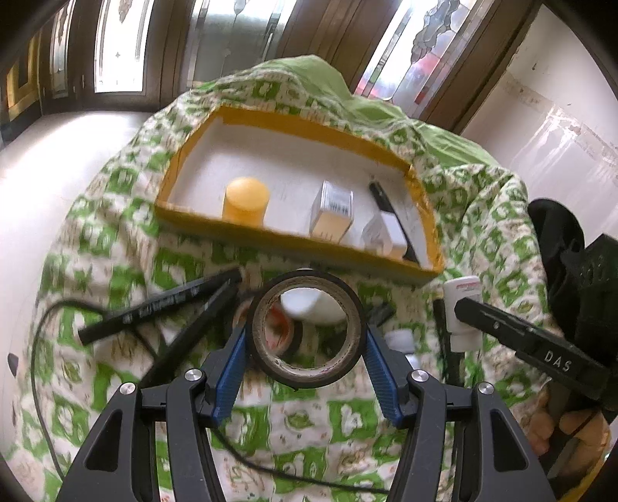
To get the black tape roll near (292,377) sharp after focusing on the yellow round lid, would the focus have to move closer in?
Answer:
yes
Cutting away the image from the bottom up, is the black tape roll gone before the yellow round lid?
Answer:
yes
